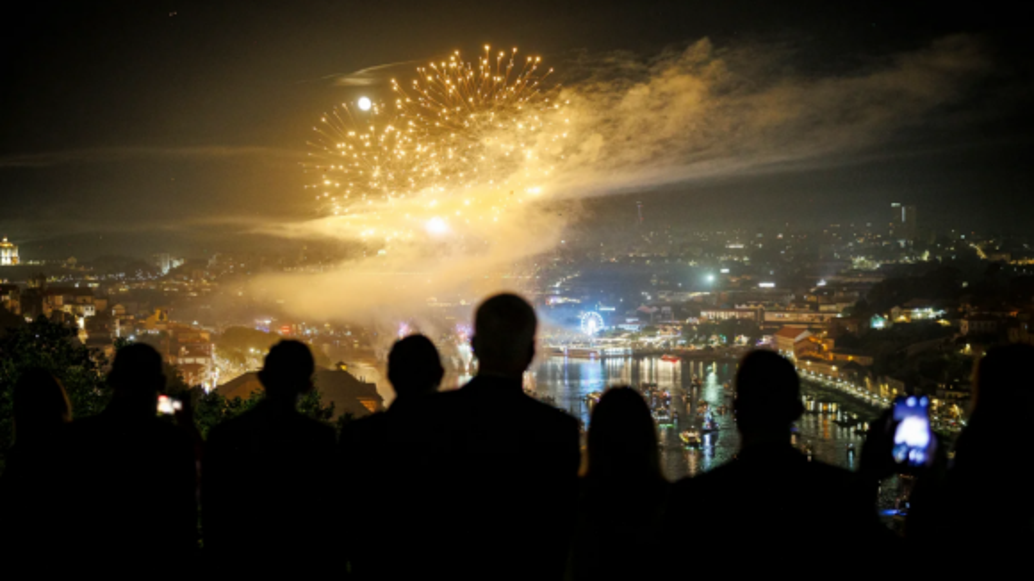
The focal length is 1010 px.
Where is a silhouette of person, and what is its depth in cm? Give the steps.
Location: (271, 476)
Endpoints: (261, 571), (286, 341)
Size in pixels = sqrt((286 - 261)**2 + (571 - 341)**2) = 231 px
Actual size ~ 82.0 cm
Distance = focal length * actual size / size in pixels = 1010 * 82.0 / 231 = 358.5 cm
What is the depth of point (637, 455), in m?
3.109
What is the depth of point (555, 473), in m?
2.974
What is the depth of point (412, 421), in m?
3.013
